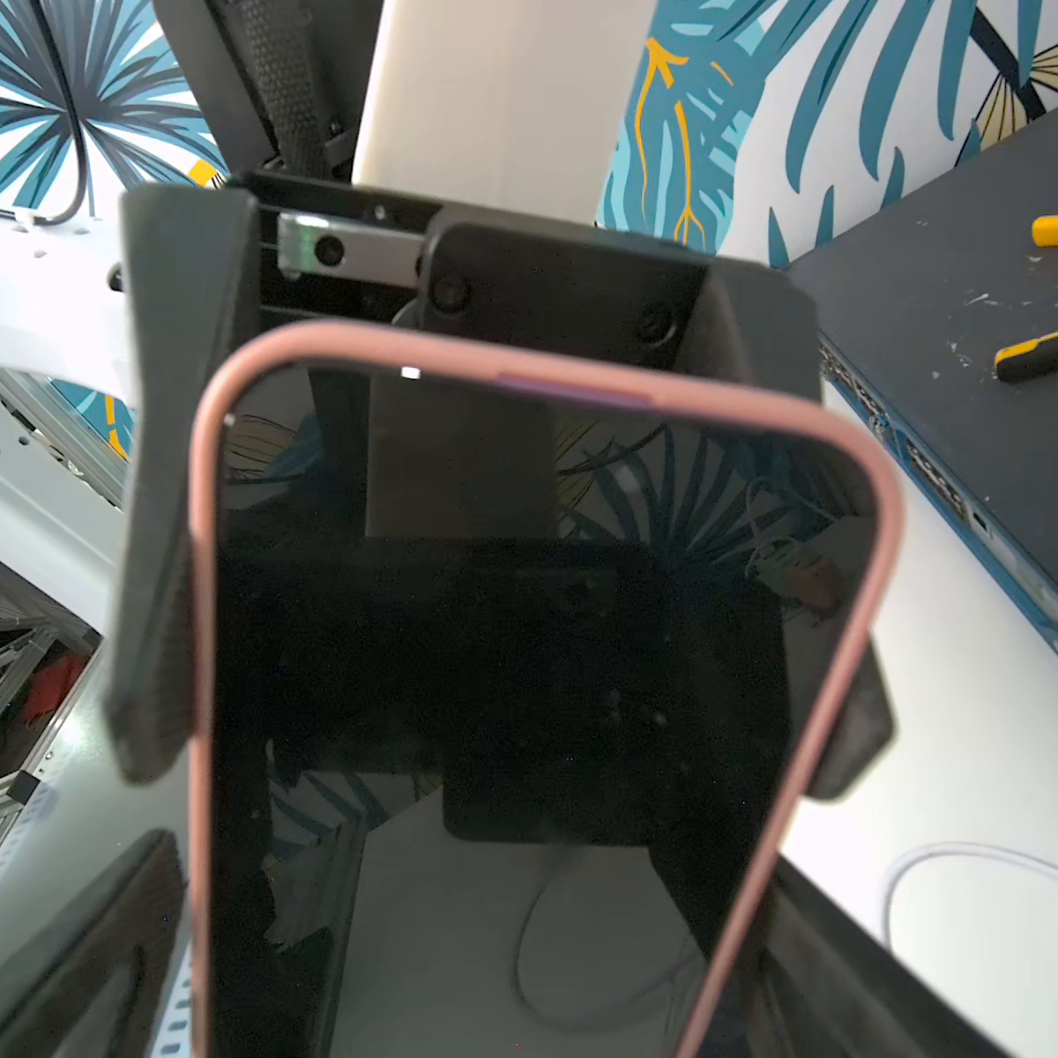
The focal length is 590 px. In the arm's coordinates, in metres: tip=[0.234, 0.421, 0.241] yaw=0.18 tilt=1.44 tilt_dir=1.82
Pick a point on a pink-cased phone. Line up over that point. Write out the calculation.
Pink-cased phone: at (339, 343)
Going straight down, the gripper lands at: (450, 861)
Gap right in the picture ~ 0.029 m (as if seen from straight overhead; perspective puts the point's pixel left of the landing spot)
Gap up in the picture ~ 0.003 m
Picture right, in the arm's axes = (cos(yaw), sin(yaw)) = (cos(0.18), sin(0.18)) = (0.984, 0.179)
Picture up, in the arm's axes = (-sin(yaw), cos(yaw)) = (-0.179, 0.984)
Move = gap right * picture right + gap up * picture up = 0.029 * (0.984, 0.179) + 0.003 * (-0.179, 0.984) = (0.028, 0.008) m
New position = tip + move = (0.234, 0.421) + (0.028, 0.008) = (0.262, 0.429) m
Distance to move = sqrt(0.028**2 + 0.008**2) = 0.029 m
Lined up already (within 0.02 m)? 0.029 >= 0.02, so no
